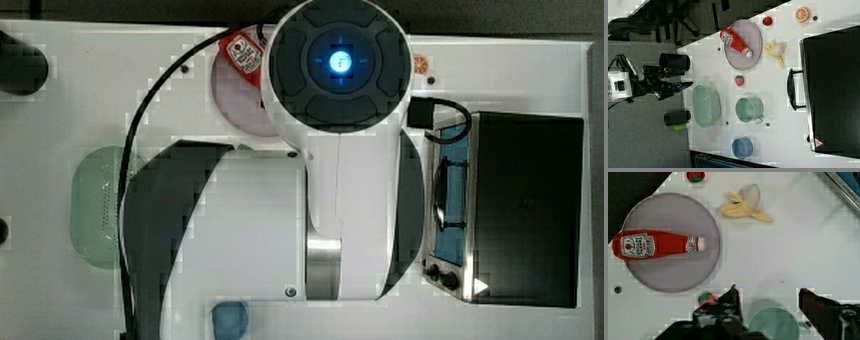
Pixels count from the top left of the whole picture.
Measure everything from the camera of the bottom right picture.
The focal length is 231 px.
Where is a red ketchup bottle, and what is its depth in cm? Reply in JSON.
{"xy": [653, 245], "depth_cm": 52.7}
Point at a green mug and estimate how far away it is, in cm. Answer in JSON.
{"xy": [775, 325], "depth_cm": 59.2}
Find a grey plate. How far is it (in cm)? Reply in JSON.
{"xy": [672, 272], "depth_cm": 58.8}
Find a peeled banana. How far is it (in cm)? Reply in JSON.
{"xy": [746, 205], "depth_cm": 57.8}
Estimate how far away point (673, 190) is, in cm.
60.0
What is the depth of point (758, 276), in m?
0.60
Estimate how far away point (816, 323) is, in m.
0.15
